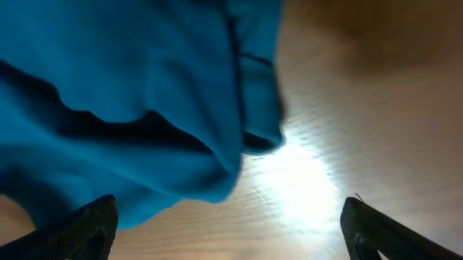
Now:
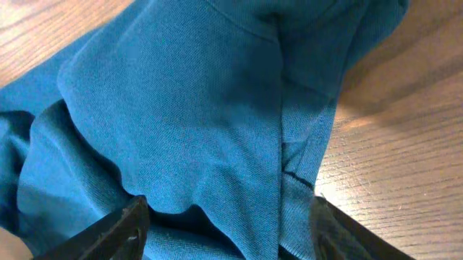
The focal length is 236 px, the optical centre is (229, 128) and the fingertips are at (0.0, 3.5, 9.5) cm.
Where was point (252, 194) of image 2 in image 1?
[206, 83]
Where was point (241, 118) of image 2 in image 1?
out of view
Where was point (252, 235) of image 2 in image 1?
[213, 125]
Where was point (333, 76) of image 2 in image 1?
out of view
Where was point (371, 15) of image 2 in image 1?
out of view
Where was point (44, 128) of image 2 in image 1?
out of view
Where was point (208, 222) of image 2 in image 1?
[167, 124]
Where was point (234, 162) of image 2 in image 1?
[183, 52]
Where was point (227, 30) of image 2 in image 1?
out of view
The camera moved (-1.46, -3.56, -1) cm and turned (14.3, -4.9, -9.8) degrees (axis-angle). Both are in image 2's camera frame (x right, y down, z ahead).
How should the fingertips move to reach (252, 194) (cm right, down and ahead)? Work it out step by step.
Match in image 1: (206, 83)
Lens distortion: small
With the camera's turn undone = (206, 83) rotated by (-14.3, 4.9, 9.8) degrees = (229, 141)
Disparity in y = 141 - 194 = -53 px
Pixels from centre = 141 - 128 = 13 px
Depth = (focal length × move down - pixels from centre × move ahead) / disparity = (236 × (-3.56) - 13 × (-1)) / (-53) = (-840.16 - (-13)) / (-53) = -827.16 / (-53) = 15.6 cm
Right of the camera = (x - centre x) × depth / focal length = (252 - 229) × 15.6 / 236 = 1.5 cm
Down from the camera = (y - centre y) × depth / focal length = (194 - 128) × 15.6 / 236 = 4.4 cm
Offset = (right, down, depth) - fingertips = (1.5, 4.4, 15.6) - (0.0, 3.5, 9.5) = (1.5, 0.9, 6.1) cm
Between the fingers? no
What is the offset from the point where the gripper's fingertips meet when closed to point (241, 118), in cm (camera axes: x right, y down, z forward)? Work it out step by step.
Match in image 1: out of view, so can't triangulate
Depth by eye ≈ 14.0 cm
Right of the camera = (x - centre x) × depth / focal length = (241 - 229) × 14.0 / 236 = 0.7 cm
Down from the camera = (y - centre y) × depth / focal length = (118 - 128) × 14.0 / 236 = -0.6 cm
Offset = (right, down, depth) - fingertips = (0.7, -0.6, 14.0) - (0.0, 3.5, 9.5) = (0.7, -4.1, 4.5) cm
Between the fingers? no
